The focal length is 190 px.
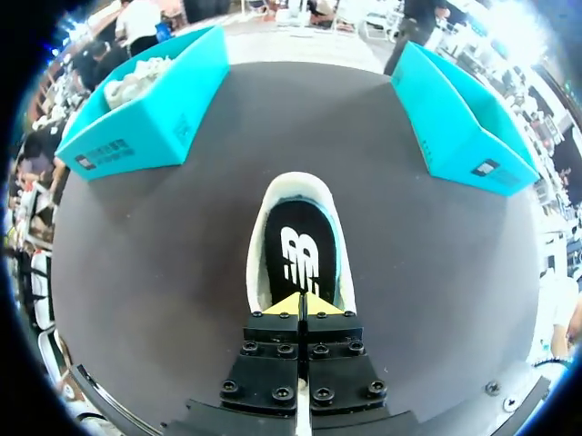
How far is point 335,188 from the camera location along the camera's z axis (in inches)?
9.98

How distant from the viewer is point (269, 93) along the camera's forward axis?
0.305m

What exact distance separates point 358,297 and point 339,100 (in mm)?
342

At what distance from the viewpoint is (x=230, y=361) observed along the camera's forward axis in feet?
0.594

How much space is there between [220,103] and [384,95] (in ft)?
1.138

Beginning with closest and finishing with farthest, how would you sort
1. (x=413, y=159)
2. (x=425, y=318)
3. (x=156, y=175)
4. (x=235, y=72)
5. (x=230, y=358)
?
(x=230, y=358)
(x=425, y=318)
(x=156, y=175)
(x=413, y=159)
(x=235, y=72)

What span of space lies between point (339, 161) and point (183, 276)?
270 millimetres

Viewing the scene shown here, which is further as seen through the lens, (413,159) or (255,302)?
(413,159)

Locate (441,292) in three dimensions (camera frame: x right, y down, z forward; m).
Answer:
(0.209, 0.104, 0.222)

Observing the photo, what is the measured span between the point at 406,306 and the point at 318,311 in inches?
7.76

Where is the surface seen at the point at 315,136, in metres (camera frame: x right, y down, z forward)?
(0.018, -0.135, 0.277)

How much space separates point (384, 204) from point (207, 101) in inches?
14.30

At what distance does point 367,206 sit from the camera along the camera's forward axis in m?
0.250

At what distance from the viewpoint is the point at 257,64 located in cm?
34.0

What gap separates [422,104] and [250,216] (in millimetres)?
363

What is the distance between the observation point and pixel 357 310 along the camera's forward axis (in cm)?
21.1

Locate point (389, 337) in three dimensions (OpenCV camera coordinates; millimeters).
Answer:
(113, 150, 202)

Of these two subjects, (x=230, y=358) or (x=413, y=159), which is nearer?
(x=230, y=358)

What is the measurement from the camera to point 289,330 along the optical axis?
7.1 centimetres

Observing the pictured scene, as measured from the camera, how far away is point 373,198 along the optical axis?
25.4cm

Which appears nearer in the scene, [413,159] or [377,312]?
[377,312]

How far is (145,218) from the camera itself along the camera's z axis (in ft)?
0.727

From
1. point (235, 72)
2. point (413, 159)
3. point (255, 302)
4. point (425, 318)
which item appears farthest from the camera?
point (235, 72)
